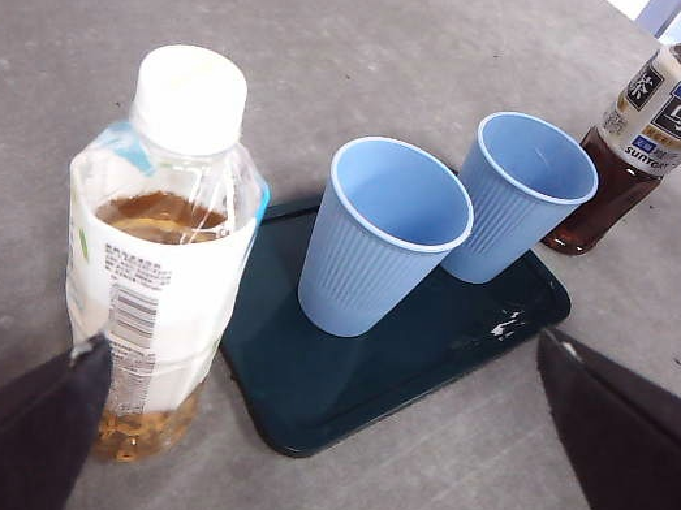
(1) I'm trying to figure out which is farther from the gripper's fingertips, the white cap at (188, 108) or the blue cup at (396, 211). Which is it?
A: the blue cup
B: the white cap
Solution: A
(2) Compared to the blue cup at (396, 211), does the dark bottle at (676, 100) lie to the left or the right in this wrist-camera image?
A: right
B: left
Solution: A
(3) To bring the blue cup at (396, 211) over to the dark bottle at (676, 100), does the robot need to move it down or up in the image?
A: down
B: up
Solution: B
